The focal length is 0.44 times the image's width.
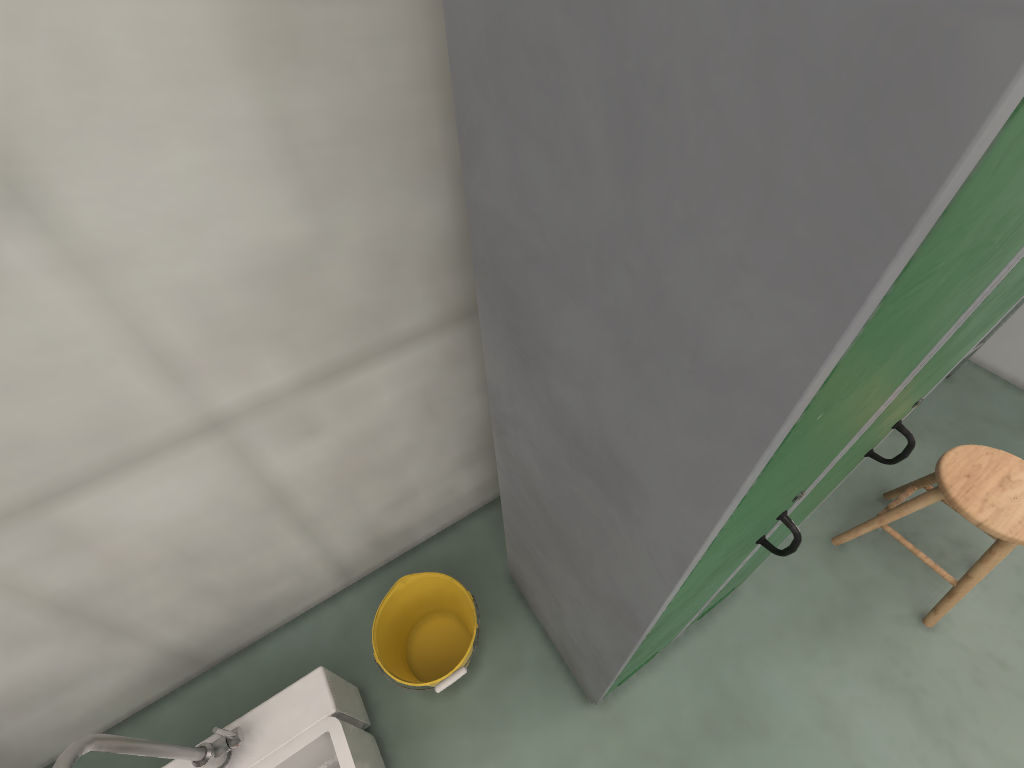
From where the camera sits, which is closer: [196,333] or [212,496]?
[196,333]

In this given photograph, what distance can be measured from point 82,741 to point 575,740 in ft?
3.62

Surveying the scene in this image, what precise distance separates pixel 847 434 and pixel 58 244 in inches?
39.29

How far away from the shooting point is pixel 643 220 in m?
0.35

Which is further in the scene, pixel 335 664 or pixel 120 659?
pixel 335 664

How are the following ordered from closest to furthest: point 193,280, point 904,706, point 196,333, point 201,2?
point 201,2 → point 193,280 → point 196,333 → point 904,706

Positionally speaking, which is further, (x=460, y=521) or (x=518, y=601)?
(x=460, y=521)

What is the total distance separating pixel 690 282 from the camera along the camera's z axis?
1.096 ft

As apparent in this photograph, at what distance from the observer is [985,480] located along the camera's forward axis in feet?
4.22

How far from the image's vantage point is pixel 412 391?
3.822ft

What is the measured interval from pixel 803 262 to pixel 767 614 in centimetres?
160.6

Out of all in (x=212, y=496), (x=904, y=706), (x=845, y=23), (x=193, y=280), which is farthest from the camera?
(x=904, y=706)

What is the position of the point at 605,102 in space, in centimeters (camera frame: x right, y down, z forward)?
(6.5, -19.4, 32.9)

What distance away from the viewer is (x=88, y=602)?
1.03 m

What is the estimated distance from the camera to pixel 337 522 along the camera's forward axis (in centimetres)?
133.9

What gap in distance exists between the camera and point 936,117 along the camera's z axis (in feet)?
0.61

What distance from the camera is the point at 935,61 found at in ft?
0.59

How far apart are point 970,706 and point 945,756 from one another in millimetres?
171

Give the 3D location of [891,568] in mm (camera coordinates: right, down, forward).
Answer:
(1255, 610, 1575)

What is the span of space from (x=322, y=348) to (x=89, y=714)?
4.147 ft

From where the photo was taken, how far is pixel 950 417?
1955 mm

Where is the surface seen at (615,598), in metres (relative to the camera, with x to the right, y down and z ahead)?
(0.168, 0.348, 0.772)

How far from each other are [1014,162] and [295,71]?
740 mm
